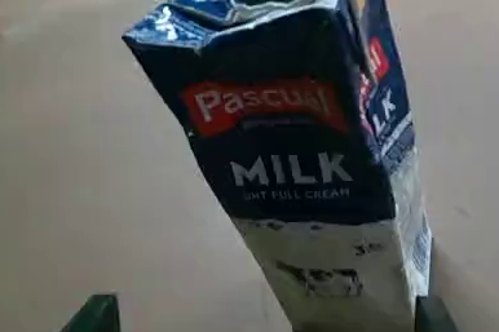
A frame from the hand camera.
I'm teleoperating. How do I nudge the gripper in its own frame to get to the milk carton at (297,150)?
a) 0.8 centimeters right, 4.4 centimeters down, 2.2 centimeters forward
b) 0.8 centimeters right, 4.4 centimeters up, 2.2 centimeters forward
b

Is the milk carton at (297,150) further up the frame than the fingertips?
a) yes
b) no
a

